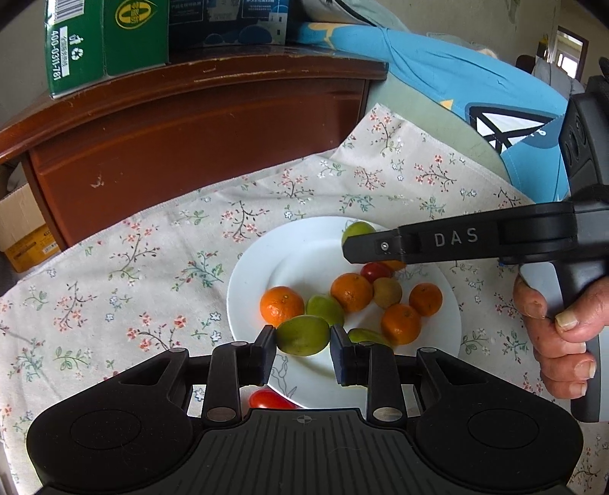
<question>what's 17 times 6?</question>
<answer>102</answer>
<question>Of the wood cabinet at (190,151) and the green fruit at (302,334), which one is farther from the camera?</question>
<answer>The wood cabinet</answer>
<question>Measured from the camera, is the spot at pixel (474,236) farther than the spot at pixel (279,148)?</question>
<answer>No</answer>
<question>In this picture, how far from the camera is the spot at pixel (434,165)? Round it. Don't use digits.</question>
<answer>Thirty-three centimetres</answer>
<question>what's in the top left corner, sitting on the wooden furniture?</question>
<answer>a green box</answer>
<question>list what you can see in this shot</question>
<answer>A plate of orange, green and red fruit on a floral cloth, a black gripper, a hand holding a DAS device, a wooden cabinet, some boxes and a blue patterned fabric.</answer>
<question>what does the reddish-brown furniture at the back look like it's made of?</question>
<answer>varnished wood</answer>
